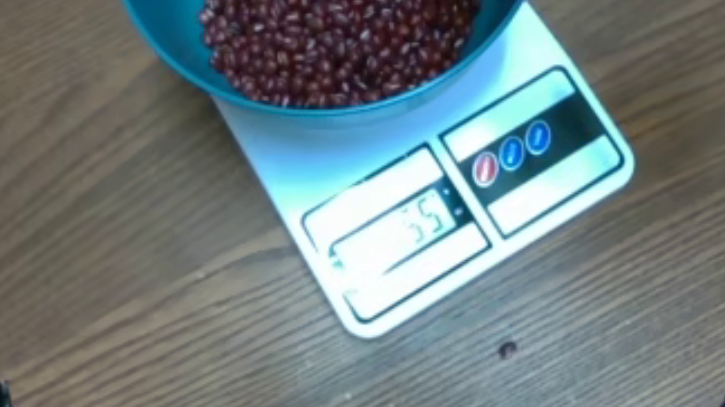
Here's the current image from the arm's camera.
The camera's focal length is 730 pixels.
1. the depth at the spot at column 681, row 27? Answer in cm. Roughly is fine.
about 36 cm
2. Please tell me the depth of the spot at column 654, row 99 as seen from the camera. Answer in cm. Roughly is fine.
about 35 cm
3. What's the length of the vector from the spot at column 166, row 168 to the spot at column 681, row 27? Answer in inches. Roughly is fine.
about 10 in
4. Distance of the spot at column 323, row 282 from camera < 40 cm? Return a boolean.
true
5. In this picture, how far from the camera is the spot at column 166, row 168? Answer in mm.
about 359 mm
